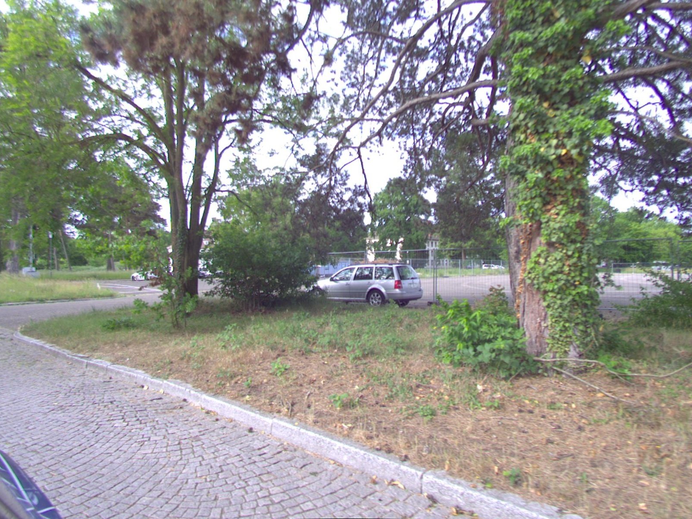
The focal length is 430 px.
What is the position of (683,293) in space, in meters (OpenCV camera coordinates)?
(7.05, 0.69, 8.91)

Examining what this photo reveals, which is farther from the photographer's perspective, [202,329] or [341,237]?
[341,237]

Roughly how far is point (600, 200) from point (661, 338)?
5.92 feet

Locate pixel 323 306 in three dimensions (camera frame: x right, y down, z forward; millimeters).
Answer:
(-640, 1301, 12384)

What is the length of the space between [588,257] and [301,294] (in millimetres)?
8574

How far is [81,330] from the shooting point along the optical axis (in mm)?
8649

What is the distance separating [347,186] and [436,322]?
444cm

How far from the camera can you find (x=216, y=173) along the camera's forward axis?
13180mm

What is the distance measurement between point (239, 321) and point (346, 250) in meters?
3.32

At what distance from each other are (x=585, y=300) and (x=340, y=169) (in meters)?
7.54

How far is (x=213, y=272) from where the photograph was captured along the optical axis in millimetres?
11024

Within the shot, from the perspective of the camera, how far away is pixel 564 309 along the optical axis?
4208 mm

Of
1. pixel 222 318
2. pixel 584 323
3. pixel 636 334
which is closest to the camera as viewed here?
pixel 584 323

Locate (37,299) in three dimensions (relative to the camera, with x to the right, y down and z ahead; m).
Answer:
(-14.01, 1.74, 19.81)

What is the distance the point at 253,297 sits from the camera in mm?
12084

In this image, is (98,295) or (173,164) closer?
(173,164)

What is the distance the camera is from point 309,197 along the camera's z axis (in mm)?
11151

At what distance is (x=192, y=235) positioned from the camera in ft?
39.6

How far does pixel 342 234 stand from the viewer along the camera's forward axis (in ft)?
42.0

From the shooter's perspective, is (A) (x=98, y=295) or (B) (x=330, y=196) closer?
(B) (x=330, y=196)

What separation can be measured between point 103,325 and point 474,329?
25.0 ft

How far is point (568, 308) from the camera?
4185mm

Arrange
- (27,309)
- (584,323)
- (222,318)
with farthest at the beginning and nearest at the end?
(27,309) > (222,318) > (584,323)
